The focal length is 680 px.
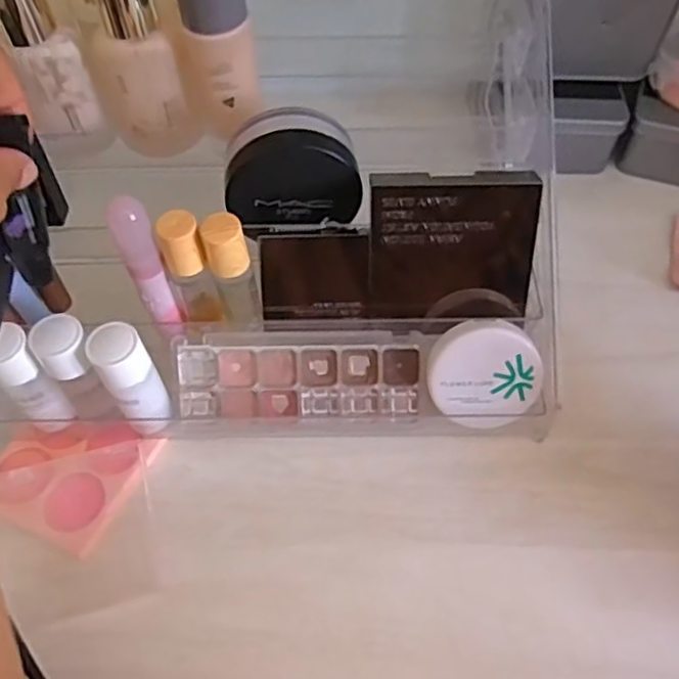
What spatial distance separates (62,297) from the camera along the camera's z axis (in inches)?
14.52

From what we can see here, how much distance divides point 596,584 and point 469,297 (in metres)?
0.153

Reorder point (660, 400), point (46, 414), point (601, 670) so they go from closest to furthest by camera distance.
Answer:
point (601, 670) < point (46, 414) < point (660, 400)

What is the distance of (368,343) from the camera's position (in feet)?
1.143

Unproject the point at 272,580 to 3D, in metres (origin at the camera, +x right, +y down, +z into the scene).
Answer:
(-0.033, 0.117, 0.329)

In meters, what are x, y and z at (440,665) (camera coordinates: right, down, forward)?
(0.045, 0.146, 0.303)

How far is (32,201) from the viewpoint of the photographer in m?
0.287

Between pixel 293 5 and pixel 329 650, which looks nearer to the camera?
pixel 329 650

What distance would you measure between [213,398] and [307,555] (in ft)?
0.306

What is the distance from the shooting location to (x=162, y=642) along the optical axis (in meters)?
0.312

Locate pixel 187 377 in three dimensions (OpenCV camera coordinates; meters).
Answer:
(-0.079, 0.020, 0.351)

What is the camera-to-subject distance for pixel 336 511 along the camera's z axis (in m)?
0.344

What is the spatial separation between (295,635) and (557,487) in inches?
5.92

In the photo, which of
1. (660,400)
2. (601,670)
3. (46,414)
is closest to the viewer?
(601,670)

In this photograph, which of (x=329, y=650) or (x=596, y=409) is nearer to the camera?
(x=329, y=650)

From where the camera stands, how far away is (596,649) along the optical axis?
306 millimetres

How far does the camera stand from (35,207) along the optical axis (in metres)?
0.290

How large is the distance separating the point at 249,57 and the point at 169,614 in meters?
0.268

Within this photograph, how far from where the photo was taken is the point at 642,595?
1.044ft

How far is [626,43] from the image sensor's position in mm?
438

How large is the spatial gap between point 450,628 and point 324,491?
8.9 centimetres

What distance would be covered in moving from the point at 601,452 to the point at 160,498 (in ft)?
0.764

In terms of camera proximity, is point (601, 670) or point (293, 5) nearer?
point (601, 670)
